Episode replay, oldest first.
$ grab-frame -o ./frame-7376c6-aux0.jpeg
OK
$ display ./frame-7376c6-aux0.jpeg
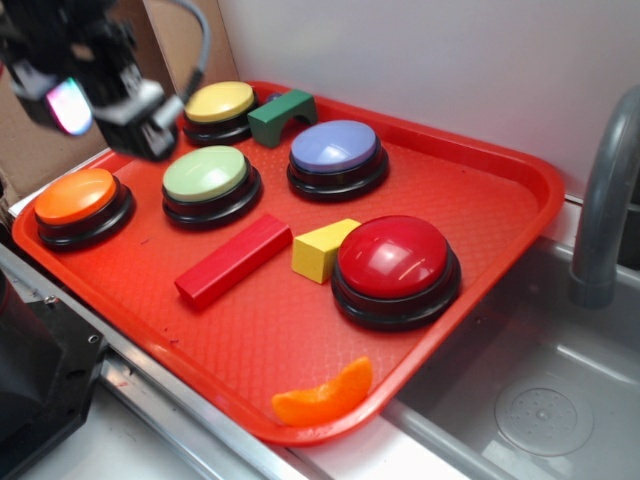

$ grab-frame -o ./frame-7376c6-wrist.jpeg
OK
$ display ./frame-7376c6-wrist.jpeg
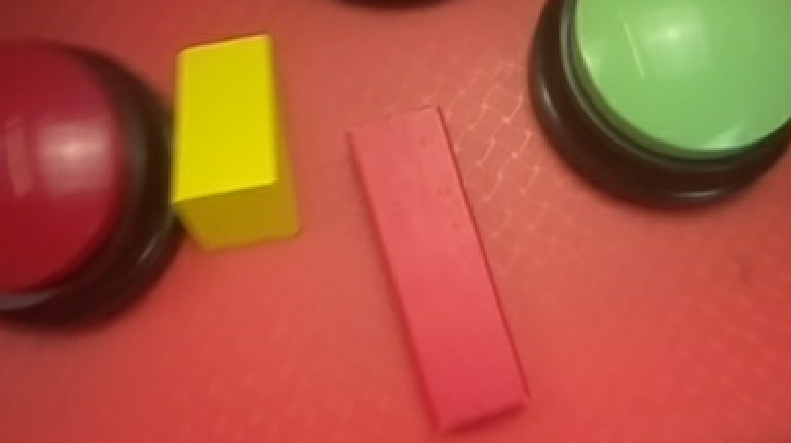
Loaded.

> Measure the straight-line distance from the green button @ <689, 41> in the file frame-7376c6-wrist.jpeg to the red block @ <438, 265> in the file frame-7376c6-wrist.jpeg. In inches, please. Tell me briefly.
Approximately 3.8in.
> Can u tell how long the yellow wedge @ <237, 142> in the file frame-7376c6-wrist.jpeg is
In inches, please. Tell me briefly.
2.5in or so.
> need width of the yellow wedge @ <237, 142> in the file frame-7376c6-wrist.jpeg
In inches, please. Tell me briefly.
About 1.3in, judging by the image.
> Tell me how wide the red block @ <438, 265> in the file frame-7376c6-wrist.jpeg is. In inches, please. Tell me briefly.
That'd be about 1.1in.
